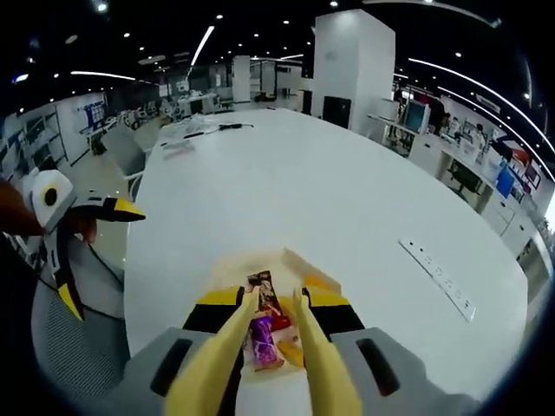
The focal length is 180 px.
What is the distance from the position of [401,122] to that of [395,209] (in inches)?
87.43

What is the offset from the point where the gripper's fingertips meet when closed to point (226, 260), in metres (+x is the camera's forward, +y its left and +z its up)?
(0.158, 0.090, -0.029)

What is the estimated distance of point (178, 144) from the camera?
81.0 centimetres

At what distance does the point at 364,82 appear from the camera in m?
2.013

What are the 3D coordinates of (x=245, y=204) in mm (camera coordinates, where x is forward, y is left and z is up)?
(445, 71, 10)

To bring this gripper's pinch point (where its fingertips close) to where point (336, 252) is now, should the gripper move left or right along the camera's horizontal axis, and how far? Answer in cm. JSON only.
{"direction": "right", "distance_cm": 10.9}

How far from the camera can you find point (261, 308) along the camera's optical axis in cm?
23.2

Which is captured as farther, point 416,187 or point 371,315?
point 416,187

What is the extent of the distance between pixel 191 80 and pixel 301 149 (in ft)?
22.432

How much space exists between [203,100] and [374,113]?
4.584 m

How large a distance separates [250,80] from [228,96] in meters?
1.014

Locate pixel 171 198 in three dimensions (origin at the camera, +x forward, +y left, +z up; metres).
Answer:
(0.461, 0.294, 0.031)

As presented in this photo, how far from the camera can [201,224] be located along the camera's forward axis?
38.7 centimetres

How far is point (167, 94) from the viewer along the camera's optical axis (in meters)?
4.879

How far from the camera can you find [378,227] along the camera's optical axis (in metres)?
0.388

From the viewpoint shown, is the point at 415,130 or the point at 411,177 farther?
the point at 415,130

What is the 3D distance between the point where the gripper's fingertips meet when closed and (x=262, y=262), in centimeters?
17.9

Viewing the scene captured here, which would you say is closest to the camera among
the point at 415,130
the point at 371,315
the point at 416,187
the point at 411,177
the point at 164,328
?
the point at 164,328

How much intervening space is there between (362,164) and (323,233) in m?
0.440

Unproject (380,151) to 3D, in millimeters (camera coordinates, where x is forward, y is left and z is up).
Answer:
(815, -553, 303)

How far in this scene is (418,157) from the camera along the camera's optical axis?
161.3 cm

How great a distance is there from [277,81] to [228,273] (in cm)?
698.9

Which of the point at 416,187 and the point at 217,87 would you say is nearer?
the point at 416,187

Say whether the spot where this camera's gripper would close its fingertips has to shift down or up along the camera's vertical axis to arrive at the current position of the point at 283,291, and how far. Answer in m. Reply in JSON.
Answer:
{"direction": "down", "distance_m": 0.074}

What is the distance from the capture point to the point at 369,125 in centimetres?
250.7

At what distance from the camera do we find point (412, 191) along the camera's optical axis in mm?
523

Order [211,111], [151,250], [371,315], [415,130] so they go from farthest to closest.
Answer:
1. [211,111]
2. [415,130]
3. [151,250]
4. [371,315]
